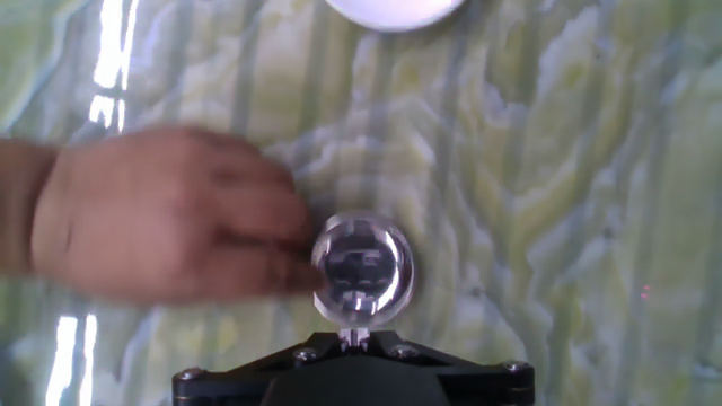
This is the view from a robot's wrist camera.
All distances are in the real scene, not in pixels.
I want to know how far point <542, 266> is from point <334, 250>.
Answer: 11.9cm
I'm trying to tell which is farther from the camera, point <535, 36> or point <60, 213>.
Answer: point <535, 36>
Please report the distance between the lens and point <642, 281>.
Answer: 29.0cm
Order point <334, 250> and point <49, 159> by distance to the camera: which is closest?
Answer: point <49, 159>
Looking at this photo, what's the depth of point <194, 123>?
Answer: 29.8cm
